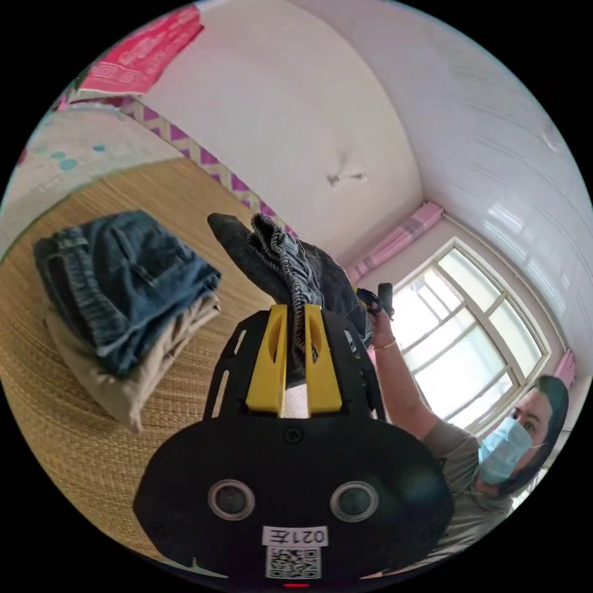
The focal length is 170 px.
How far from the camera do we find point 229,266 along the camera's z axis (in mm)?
730

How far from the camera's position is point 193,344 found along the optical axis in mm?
354

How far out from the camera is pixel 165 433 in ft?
0.580

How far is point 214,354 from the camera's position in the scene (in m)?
0.386

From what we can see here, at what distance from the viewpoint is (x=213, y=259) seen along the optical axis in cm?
66.8

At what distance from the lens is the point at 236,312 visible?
57.7 centimetres

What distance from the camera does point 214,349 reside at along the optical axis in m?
0.397

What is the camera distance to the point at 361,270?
3234 mm

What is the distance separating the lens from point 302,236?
2.679 m
